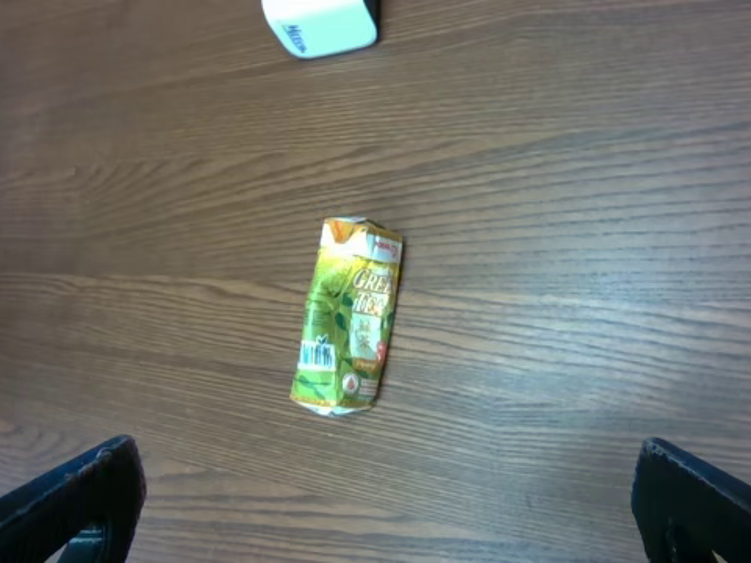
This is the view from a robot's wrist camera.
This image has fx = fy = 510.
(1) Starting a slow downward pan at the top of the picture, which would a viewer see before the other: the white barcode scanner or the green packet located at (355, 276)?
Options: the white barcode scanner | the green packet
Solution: the white barcode scanner
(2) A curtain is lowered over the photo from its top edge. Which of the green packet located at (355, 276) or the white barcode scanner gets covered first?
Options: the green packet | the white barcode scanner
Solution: the white barcode scanner
